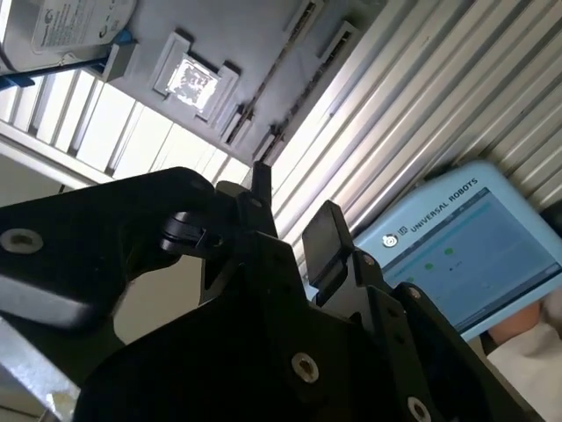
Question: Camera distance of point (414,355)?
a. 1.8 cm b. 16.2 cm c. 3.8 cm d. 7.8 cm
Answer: d

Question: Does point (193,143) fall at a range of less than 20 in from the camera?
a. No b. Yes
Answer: b

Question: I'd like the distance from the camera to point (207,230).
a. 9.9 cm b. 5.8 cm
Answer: a

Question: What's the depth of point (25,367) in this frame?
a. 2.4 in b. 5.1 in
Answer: a

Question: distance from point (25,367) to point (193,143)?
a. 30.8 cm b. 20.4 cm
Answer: a

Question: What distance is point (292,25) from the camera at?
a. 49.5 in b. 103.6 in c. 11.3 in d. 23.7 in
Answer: c

